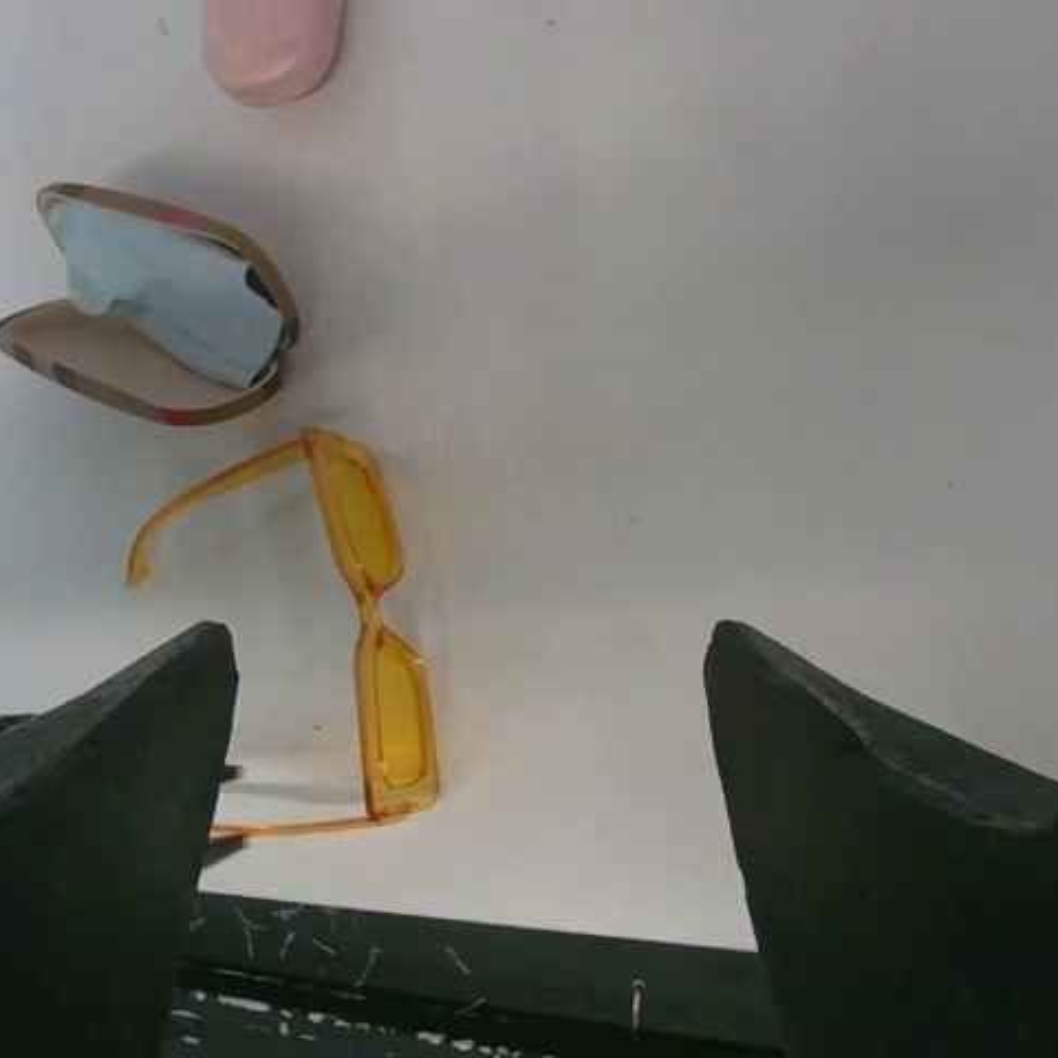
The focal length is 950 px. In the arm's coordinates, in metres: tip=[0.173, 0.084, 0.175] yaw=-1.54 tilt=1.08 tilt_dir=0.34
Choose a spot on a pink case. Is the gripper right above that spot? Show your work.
Pink case: pixel (276, 45)
Where the gripper would land: (746, 632)
Error right in the picture ≈ -0.182 m
Error up in the picture ≈ 0.247 m
Picture right, in the arm's axes = (cos(yaw), sin(yaw)) = (cos(-1.54), sin(-1.54)) = (0.031, -1.000)
Picture up, in the arm's axes = (-sin(yaw), cos(yaw)) = (1.000, 0.031)
Move = error right · picture right + error up · picture up = -0.182 · (0.031, -1.000) + 0.247 · (1.000, 0.031) = (0.241, 0.190) m
New position = tip + move = (0.173, 0.084) + (0.241, 0.190) = (0.414, 0.274) m
Distance to move = √(0.241² + 0.190²) = 0.307 m
Lined up (within 0.02 m)? 0.307 ≥ 0.02, so no
